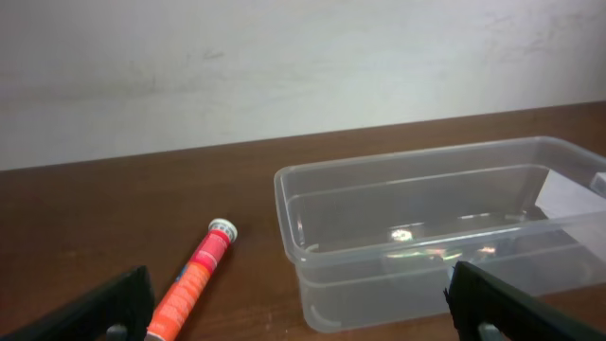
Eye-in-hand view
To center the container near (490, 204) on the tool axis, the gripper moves 0.229 m to the right and 0.128 m down.
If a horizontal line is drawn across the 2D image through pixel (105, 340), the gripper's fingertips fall above it.
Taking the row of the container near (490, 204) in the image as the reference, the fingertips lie below it.
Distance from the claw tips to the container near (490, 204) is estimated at 0.361 m.
